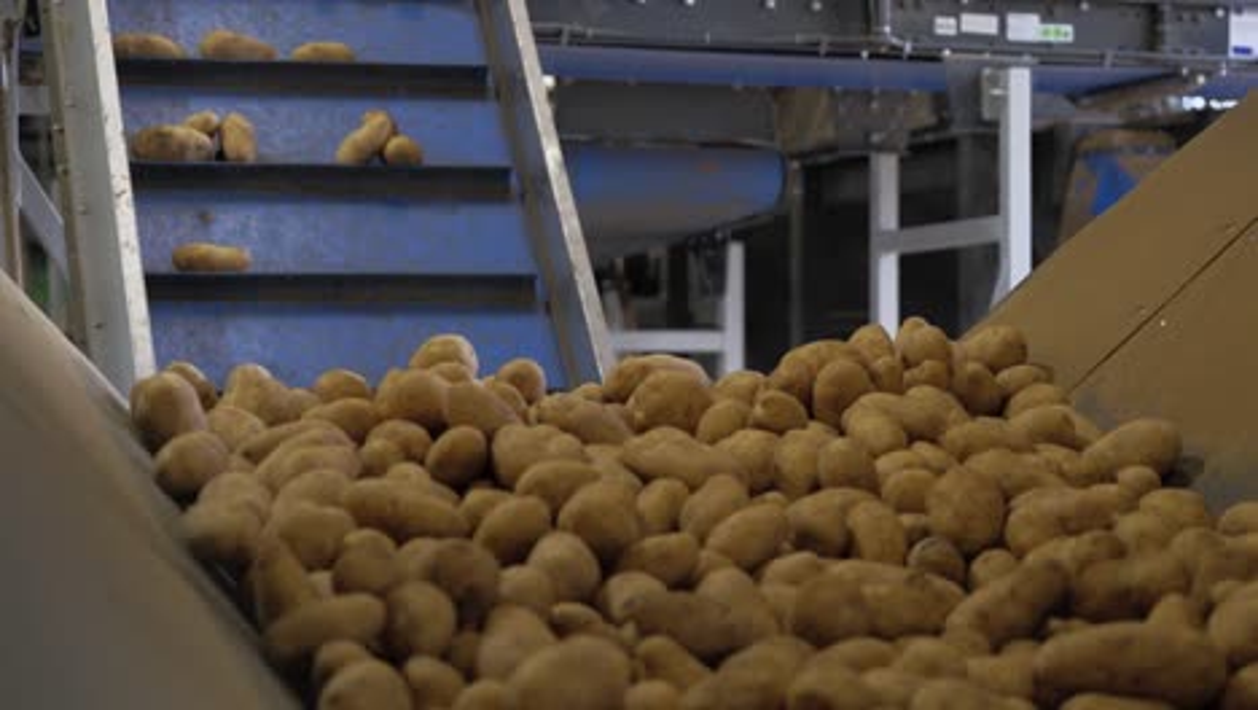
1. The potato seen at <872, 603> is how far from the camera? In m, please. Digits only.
2.245
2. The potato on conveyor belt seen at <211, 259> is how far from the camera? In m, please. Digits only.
3.846
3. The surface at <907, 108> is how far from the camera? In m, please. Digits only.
5.430
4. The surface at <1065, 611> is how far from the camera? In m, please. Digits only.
2.282
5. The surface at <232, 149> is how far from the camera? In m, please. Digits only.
3.951
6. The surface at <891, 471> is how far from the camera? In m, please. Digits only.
2.437
